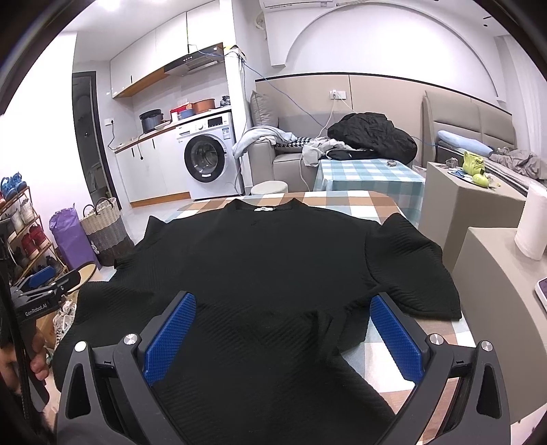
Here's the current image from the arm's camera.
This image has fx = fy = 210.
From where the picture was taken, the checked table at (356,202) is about 57.8 cm away.
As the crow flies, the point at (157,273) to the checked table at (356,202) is 54.1 cm.
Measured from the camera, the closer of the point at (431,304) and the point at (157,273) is the point at (431,304).
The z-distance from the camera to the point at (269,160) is 176.3 cm.
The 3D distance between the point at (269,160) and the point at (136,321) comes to 171.4 cm.
